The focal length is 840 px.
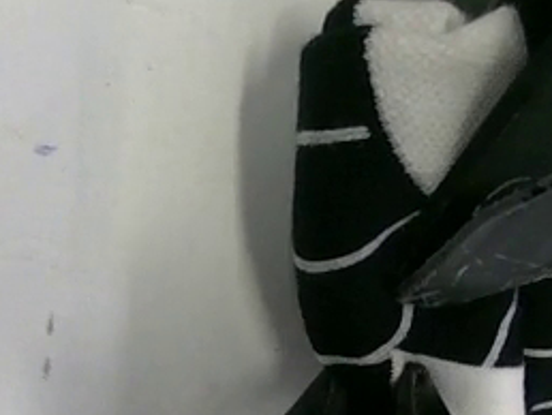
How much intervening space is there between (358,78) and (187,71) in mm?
31

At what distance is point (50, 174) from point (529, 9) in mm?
75

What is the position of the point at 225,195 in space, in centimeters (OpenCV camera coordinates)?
(-0.8, -0.2, 14.0)

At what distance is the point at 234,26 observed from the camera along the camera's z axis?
13.3cm

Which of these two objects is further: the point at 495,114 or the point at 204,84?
the point at 204,84

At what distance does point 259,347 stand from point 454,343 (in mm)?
35

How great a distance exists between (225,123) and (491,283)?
4.9cm

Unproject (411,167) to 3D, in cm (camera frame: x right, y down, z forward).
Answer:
(1.9, -0.6, 11.9)

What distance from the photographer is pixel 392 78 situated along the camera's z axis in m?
0.114

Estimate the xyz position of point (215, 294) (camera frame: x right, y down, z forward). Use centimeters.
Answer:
(-1.0, 1.5, 14.5)

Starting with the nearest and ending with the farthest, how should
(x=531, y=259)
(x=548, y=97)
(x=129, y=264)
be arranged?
(x=548, y=97) → (x=531, y=259) → (x=129, y=264)

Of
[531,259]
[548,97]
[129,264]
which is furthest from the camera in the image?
[129,264]

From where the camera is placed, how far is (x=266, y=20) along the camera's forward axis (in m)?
0.133

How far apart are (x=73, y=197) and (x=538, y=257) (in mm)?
72

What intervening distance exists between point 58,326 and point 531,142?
84 mm

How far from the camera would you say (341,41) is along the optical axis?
11.5cm

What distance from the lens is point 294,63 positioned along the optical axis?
0.445 ft

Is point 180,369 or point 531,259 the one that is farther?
point 180,369

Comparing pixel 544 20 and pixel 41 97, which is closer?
pixel 544 20

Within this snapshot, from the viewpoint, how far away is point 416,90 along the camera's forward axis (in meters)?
0.115

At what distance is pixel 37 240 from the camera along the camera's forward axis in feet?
0.455

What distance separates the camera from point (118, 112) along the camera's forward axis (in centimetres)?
13.4

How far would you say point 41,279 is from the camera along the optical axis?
0.461 feet
